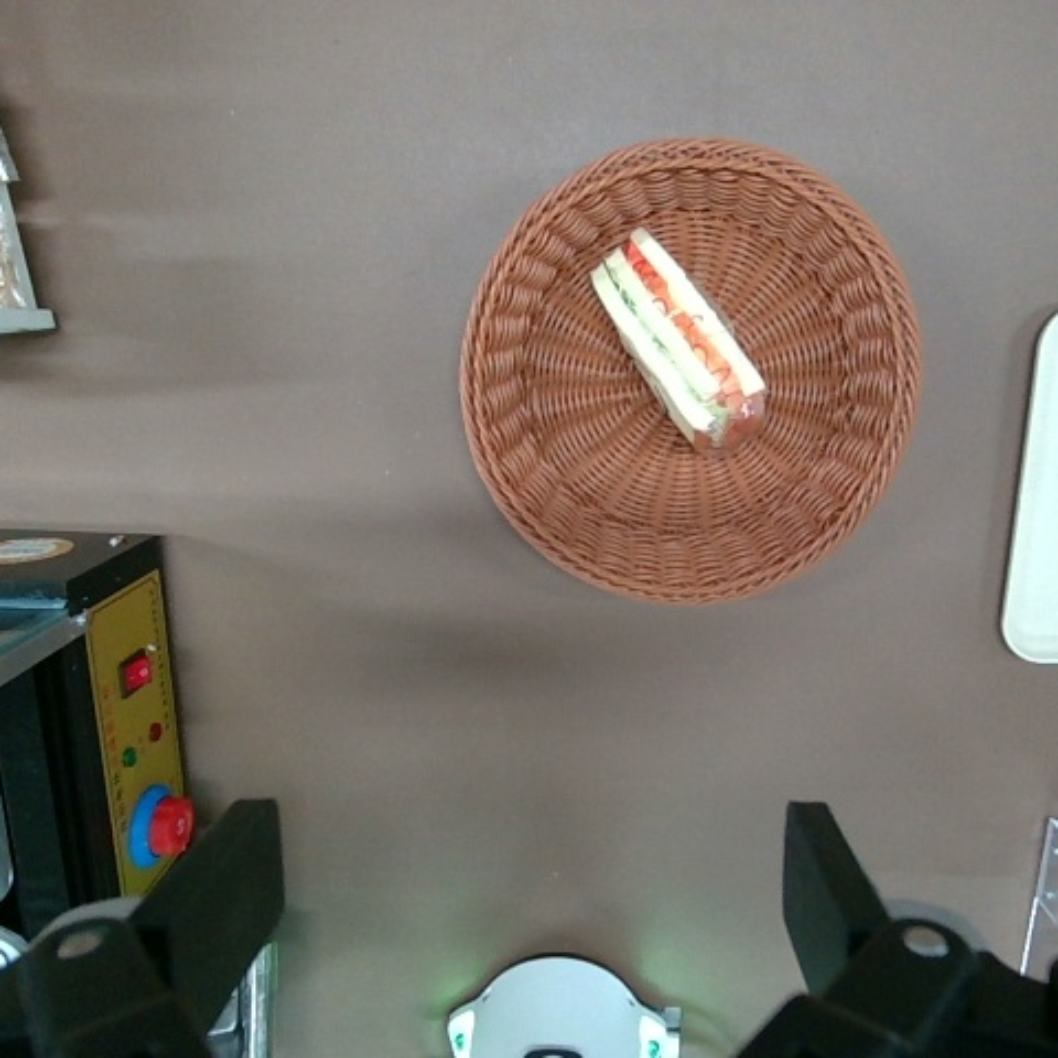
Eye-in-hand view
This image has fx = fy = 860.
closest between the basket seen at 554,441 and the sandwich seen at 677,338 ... sandwich
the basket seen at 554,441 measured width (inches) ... 12
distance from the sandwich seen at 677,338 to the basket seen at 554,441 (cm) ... 14
